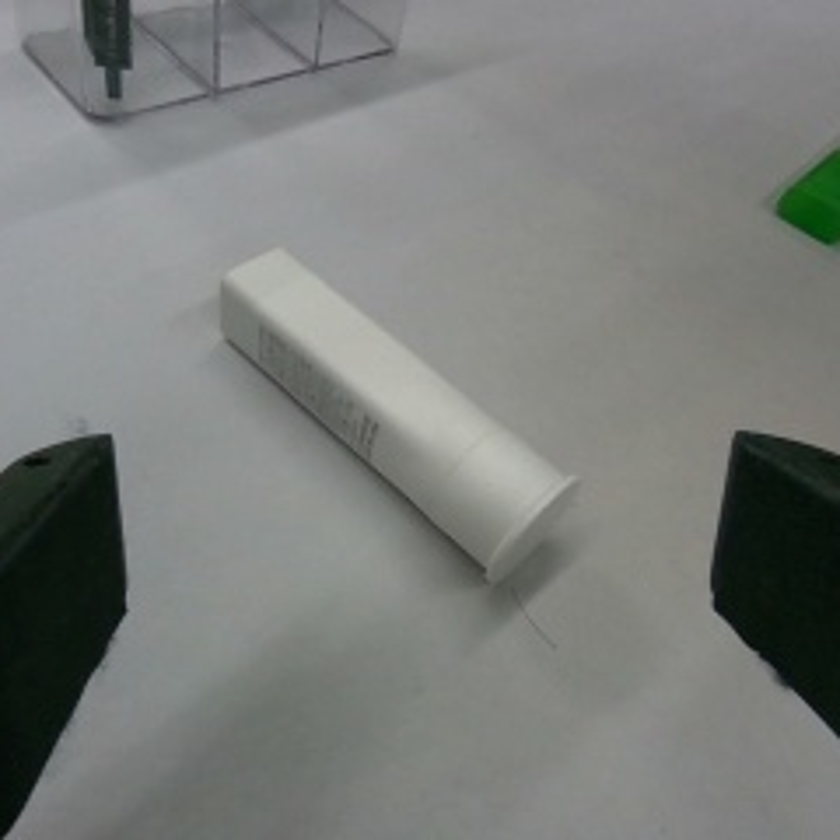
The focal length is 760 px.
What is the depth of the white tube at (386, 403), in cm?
16.3
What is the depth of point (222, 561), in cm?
14.8
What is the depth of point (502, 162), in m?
0.254
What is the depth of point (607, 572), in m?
0.160
